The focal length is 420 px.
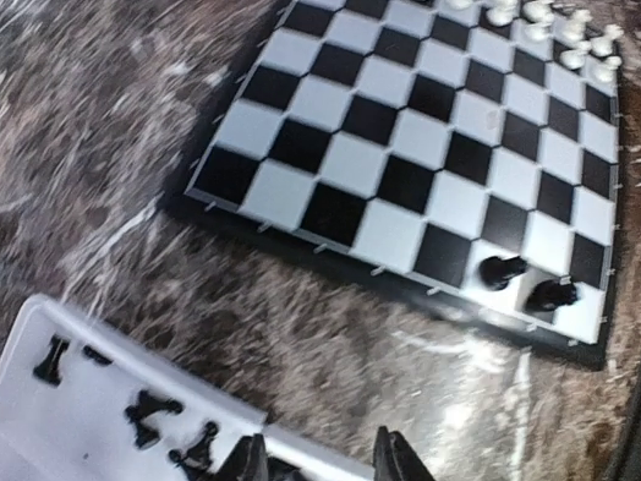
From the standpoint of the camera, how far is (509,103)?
249mm

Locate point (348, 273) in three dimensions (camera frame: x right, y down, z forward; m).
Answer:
(0.014, 0.017, 0.215)

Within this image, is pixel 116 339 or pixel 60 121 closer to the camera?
pixel 116 339

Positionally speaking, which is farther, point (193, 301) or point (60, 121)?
point (60, 121)

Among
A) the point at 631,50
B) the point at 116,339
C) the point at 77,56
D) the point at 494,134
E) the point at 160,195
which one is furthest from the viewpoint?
the point at 631,50

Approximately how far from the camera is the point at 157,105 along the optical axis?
0.254m

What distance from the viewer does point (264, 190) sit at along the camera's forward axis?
224mm

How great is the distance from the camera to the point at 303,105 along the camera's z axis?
239 millimetres

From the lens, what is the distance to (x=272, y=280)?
22.9 centimetres

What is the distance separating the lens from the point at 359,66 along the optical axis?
249 mm

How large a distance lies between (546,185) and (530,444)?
0.522 feet

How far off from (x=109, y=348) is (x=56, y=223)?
0.352 feet

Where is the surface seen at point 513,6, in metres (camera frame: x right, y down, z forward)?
(0.155, -0.184, 0.275)

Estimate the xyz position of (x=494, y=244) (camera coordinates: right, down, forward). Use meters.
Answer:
(0.098, 0.002, 0.223)

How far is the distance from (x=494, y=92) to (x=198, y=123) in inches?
7.66

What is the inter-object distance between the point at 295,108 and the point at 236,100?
3.6 cm

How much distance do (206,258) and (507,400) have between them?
0.193 m

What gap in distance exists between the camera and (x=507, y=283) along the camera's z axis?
209 millimetres

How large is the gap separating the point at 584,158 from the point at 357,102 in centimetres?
15.9

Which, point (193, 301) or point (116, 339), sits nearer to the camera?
point (116, 339)

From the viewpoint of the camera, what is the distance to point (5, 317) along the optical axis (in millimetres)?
212

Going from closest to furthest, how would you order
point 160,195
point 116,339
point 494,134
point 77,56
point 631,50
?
point 116,339 → point 160,195 → point 494,134 → point 77,56 → point 631,50

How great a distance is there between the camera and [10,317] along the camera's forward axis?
0.696 ft
